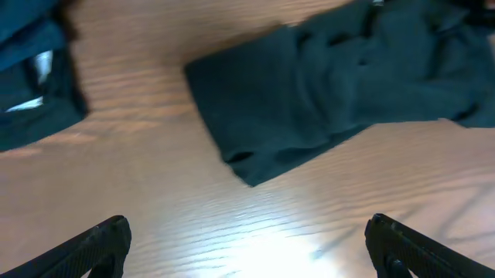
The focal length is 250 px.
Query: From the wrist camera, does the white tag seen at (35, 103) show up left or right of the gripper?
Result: left
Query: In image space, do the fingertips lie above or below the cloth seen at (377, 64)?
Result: below
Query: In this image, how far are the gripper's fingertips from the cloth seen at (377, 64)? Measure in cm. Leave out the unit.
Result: 28.8
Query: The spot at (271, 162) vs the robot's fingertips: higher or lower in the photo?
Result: higher
